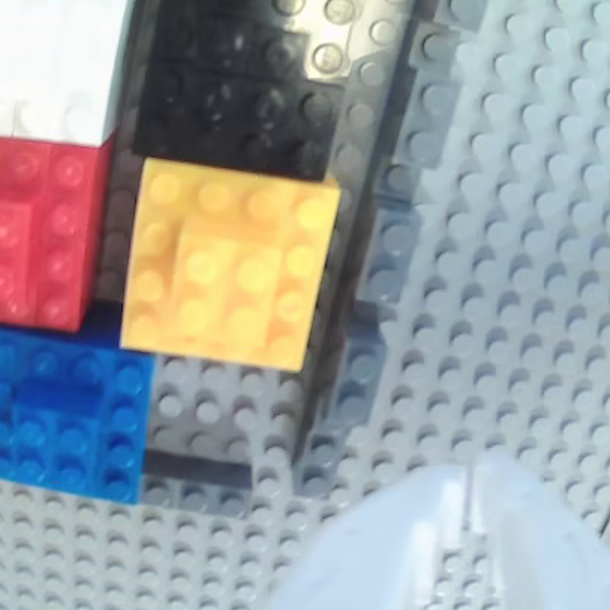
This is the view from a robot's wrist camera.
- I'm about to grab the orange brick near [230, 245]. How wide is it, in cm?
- Around 3.1 cm
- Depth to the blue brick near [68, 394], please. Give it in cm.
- Around 13.0 cm
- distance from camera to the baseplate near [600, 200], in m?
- Around 0.162 m
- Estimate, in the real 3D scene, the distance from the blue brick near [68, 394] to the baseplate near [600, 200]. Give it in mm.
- Around 109 mm
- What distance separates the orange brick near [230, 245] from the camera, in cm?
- Around 11.9 cm
